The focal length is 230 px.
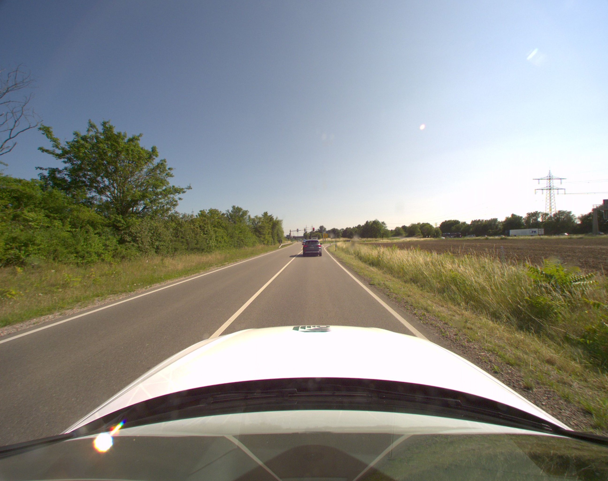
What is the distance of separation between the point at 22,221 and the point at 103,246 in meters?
2.63

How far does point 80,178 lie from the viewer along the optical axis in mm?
11399

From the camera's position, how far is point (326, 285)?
7.78 meters

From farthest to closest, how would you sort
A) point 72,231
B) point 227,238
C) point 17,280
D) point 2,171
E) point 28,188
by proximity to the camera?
1. point 227,238
2. point 72,231
3. point 28,188
4. point 2,171
5. point 17,280

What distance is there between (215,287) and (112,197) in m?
10.2

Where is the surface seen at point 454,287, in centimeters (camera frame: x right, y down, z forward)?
(377, 124, 587)

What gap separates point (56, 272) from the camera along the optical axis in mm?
7676

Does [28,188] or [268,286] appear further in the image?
[28,188]

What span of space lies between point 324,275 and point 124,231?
1050cm

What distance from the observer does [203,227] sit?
20.2 m

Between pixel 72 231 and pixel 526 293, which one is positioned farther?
pixel 72 231

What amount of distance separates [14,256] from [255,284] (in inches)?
296

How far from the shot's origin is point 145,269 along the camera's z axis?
10.6m

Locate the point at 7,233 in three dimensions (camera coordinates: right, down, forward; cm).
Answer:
(-896, -17, 677)

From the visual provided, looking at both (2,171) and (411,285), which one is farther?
(2,171)

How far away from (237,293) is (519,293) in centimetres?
691

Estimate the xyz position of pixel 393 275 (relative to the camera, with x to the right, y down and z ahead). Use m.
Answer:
(3.90, 1.65, 10.47)

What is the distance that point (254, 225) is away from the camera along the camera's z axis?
45150mm

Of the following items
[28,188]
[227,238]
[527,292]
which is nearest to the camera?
[527,292]

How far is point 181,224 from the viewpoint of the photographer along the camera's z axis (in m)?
17.2

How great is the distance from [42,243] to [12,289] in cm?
233

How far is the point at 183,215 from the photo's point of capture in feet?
65.7

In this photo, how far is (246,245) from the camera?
28963mm
